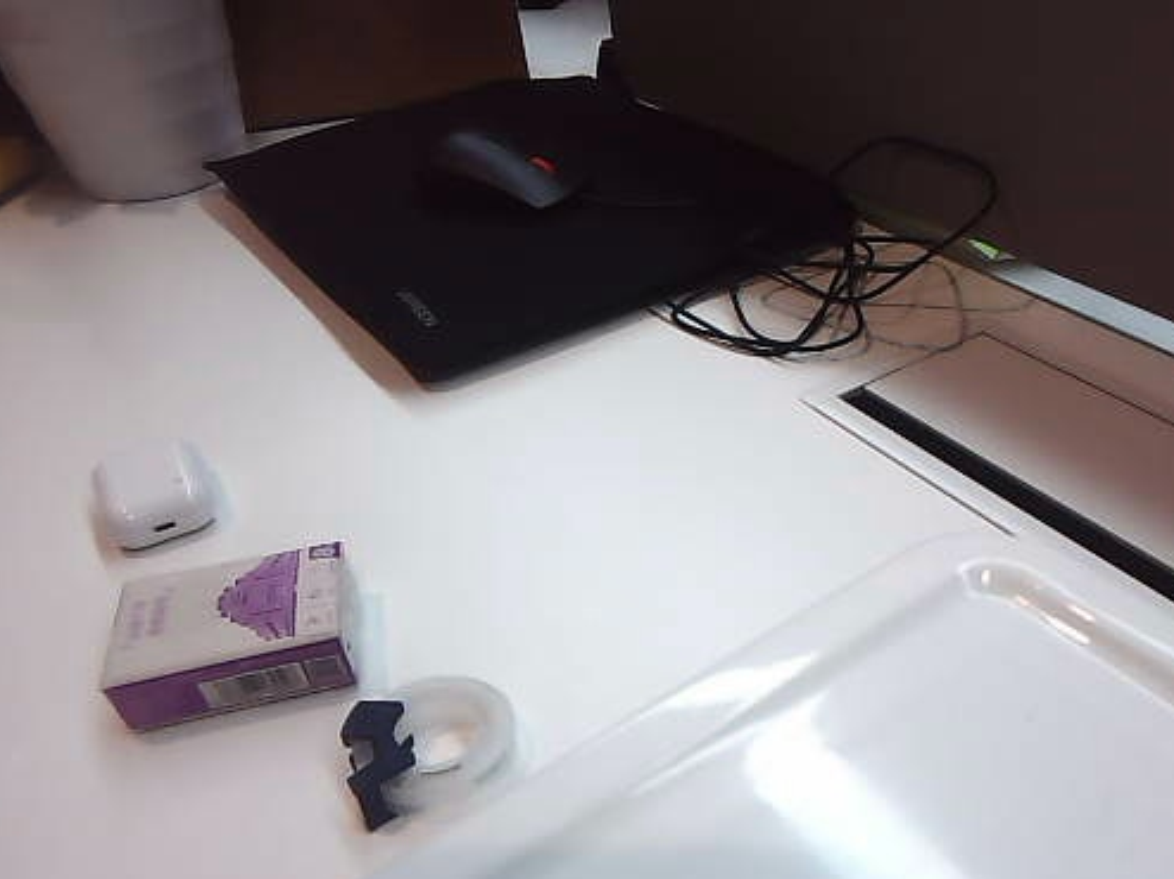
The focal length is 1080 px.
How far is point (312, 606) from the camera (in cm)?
36.1
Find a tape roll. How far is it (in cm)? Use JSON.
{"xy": [459, 718], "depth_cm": 33.8}
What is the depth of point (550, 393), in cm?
51.2
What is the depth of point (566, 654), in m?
0.37
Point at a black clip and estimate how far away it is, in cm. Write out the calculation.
Location: (369, 725)
Opposite edges: (371, 702), (389, 820)
Apparent span = √((389 − 371)² + (820 − 702)²) = 119 px
Real span ≈ 3.8 cm
Depth = focal length × real span / apparent span = 1080 × 3.8 / 119 = 34.5 cm
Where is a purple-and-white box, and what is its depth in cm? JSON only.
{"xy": [253, 630], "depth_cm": 35.3}
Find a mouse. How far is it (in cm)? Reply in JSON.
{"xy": [538, 176], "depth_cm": 62.4}
